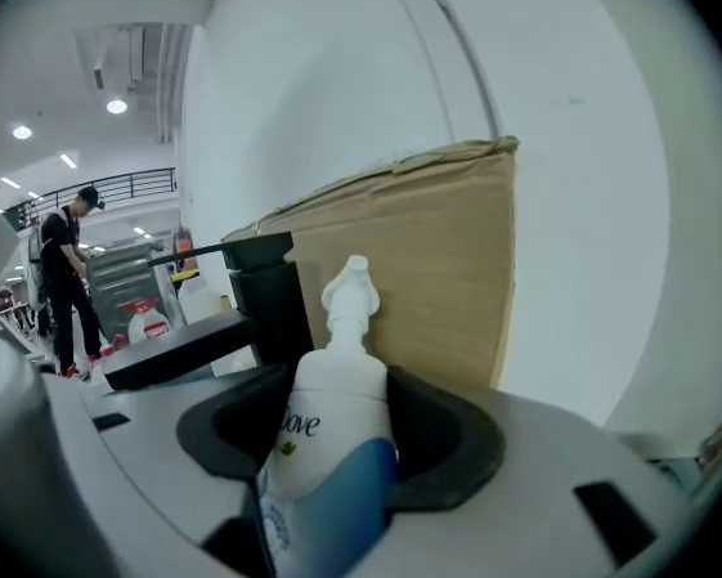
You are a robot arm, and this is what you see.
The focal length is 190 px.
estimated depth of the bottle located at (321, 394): 0.074 metres
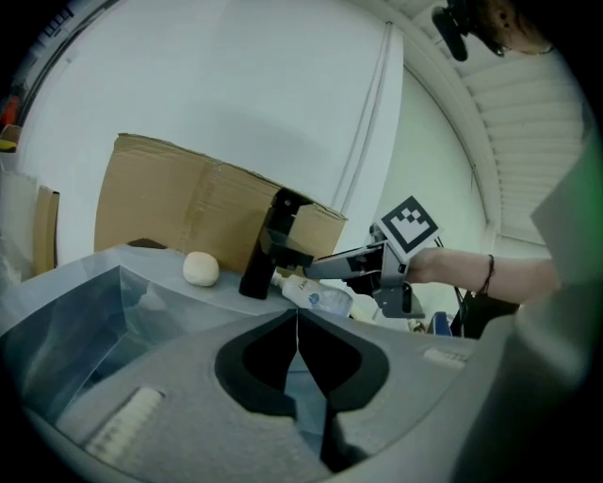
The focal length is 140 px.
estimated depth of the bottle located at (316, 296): 0.221 metres
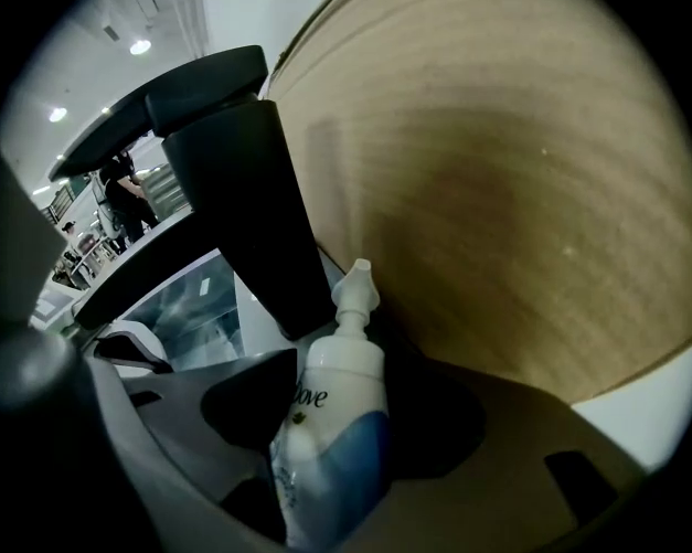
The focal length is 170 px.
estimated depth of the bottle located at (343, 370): 0.077 metres
